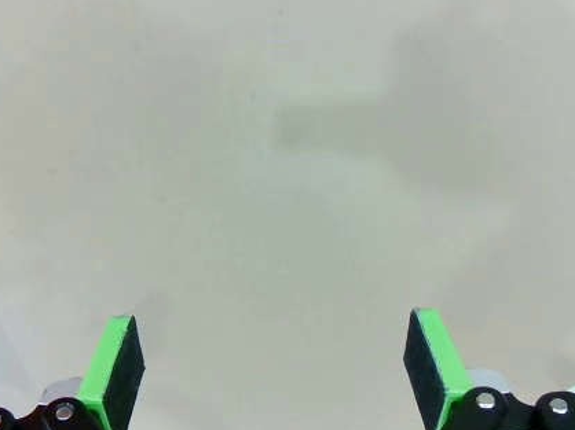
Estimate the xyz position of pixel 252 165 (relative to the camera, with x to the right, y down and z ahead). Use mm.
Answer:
(-24, -35, 347)

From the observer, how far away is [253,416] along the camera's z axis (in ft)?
1.38

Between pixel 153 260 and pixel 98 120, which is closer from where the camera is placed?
pixel 98 120

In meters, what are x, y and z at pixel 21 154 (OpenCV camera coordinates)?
(-0.223, -0.048, 0.376)

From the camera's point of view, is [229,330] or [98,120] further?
[229,330]

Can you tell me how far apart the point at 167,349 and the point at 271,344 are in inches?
3.67

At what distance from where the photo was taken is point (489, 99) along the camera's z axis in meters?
0.31

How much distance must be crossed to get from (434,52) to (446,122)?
47mm

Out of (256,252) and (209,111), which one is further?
(256,252)

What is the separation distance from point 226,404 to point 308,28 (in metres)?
0.32

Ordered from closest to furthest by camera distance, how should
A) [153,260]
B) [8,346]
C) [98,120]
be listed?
[98,120]
[153,260]
[8,346]

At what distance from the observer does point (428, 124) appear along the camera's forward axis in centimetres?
31.8

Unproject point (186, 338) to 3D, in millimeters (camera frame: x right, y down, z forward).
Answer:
(-84, 104, 404)

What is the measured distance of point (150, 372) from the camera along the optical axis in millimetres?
423

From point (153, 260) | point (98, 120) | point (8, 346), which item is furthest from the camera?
point (8, 346)

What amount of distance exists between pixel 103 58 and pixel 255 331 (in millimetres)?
241

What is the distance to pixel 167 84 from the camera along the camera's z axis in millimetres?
338

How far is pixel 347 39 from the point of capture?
30.9 centimetres

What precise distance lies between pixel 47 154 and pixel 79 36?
3.97 inches

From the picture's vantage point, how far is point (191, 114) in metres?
0.34

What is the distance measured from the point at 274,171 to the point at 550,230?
20.4 centimetres

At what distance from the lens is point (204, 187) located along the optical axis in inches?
14.09

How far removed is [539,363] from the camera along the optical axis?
36.0cm
